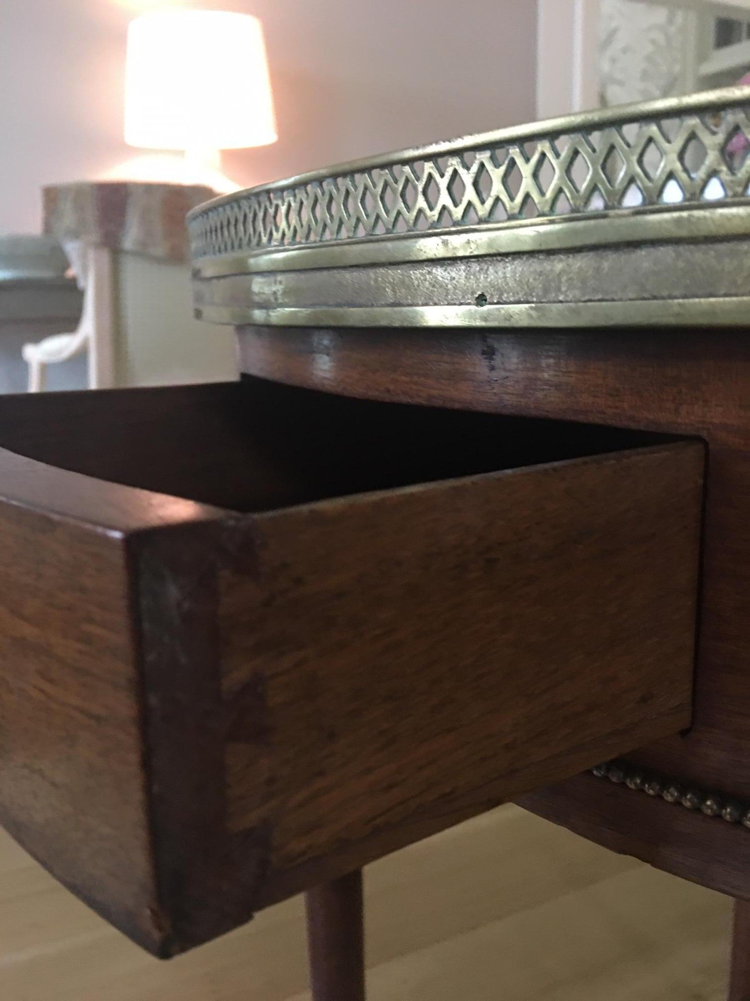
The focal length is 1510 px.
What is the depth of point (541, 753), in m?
1.41
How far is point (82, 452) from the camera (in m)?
1.63
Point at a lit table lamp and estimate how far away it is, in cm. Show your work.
Location: (196, 92)
Edge pixels: (186, 182), (206, 10)
Apparent size = sqrt((206 - 186)**2 + (182 - 10)**2) = 173 px
Real size ~ 37.0 cm
Distance from the camera = focal length * real size / apparent size = 1510 * 37.0 / 173 = 322.9 cm
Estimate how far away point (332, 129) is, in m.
3.72
